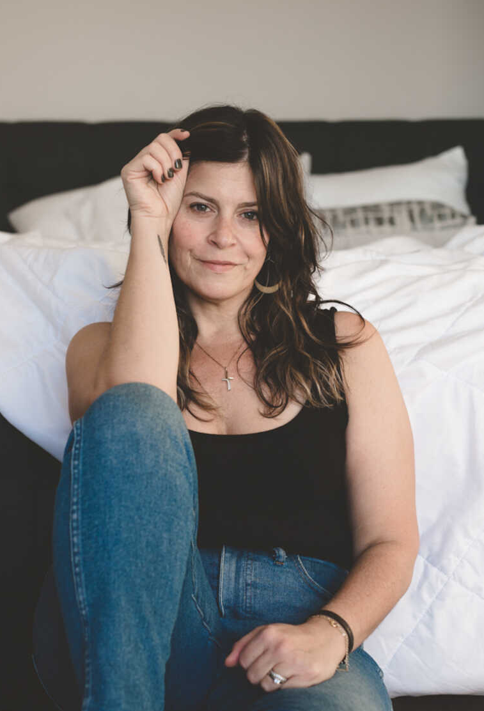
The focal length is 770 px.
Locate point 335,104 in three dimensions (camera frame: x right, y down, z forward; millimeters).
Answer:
(402, -1073, 3315)

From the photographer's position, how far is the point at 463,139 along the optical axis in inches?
126

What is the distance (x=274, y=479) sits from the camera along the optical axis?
1.12m

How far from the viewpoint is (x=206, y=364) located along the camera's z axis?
4.26 feet

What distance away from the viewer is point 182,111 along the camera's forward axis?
10.6ft

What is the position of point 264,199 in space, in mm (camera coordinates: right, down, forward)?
(37, -257, 1274)

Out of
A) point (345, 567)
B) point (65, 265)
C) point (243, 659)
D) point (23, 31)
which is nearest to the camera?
point (243, 659)

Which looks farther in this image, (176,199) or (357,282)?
(357,282)

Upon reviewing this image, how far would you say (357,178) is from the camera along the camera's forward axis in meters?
2.87

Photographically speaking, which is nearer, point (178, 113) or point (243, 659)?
point (243, 659)

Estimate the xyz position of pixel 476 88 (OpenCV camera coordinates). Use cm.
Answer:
(101, -116, 336)

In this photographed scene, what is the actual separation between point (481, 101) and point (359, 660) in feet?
9.65

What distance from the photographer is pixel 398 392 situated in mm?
1190

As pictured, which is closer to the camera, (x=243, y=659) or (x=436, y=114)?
(x=243, y=659)

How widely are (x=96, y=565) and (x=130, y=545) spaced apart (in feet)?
0.14

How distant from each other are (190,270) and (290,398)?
0.28m

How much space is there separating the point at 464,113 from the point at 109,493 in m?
3.02

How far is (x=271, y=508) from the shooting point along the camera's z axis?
3.67ft

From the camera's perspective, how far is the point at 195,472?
0.94 m

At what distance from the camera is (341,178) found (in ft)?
9.41

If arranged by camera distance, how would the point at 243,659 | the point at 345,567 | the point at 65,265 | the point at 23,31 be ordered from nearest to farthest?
the point at 243,659 → the point at 345,567 → the point at 65,265 → the point at 23,31

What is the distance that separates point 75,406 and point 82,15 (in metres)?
2.47

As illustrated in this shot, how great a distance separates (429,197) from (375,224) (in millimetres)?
290
